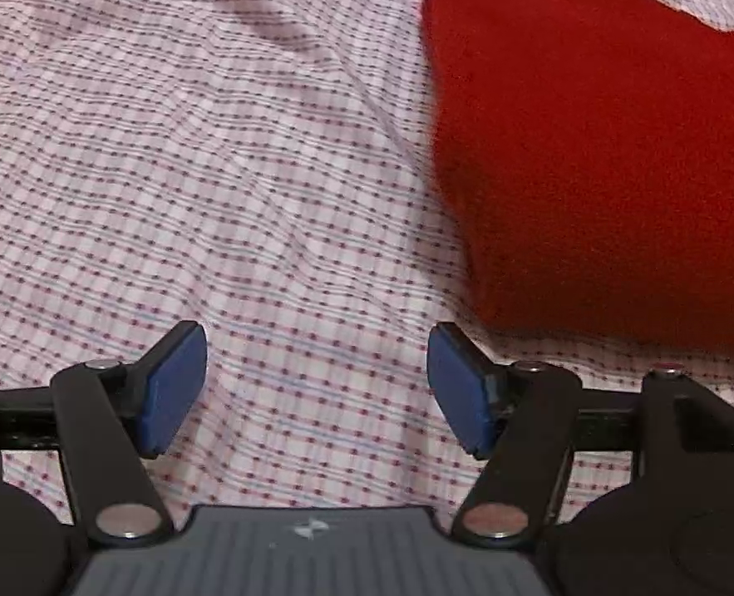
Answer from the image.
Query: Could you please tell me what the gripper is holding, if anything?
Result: Nothing, it's empty.
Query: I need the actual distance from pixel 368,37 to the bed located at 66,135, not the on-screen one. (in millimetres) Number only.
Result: 148
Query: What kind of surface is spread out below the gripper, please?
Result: A checked cloth.
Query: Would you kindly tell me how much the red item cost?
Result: I'm afraid I can't tell its price from a photo.
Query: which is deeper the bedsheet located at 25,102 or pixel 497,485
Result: bedsheet located at 25,102
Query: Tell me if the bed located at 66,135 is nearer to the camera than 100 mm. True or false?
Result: false
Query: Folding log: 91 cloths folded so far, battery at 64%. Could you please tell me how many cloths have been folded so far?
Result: 91 cloths.
